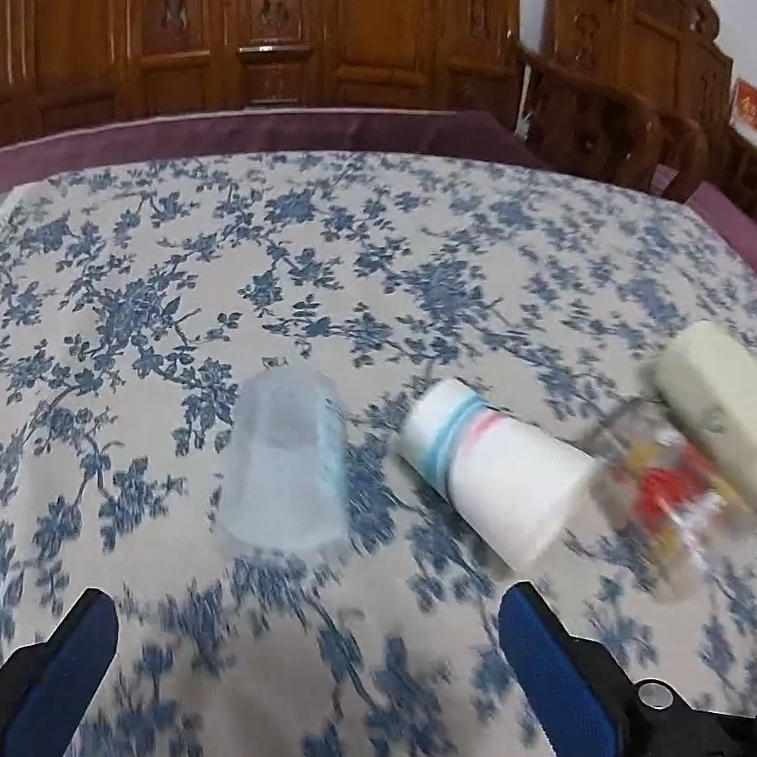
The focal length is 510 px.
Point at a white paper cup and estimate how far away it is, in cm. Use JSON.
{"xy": [494, 469], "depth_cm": 21.4}
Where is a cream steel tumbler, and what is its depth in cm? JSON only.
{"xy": [735, 407], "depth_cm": 23.8}
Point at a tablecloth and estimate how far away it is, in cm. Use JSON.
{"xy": [311, 286], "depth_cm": 36.6}
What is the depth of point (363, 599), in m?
0.23
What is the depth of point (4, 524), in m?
0.24
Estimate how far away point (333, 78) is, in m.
0.94
